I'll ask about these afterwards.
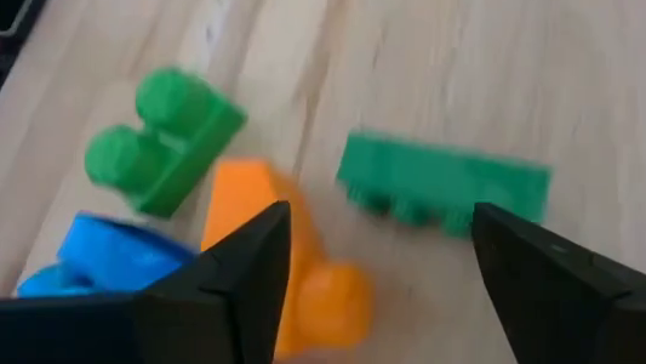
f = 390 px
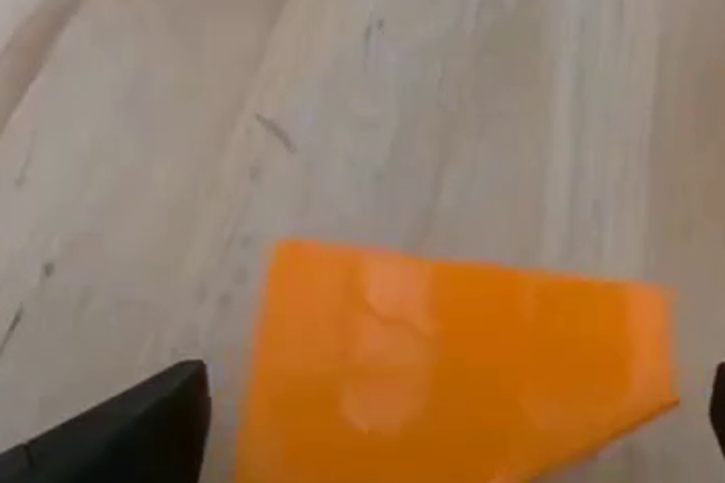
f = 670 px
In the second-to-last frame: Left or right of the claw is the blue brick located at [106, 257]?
Left, as far as I can tell.
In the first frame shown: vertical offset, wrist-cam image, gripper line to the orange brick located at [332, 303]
Move 2.7 cm down.
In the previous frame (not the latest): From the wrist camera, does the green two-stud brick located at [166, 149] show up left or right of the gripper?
It's left for the green two-stud brick located at [166, 149].
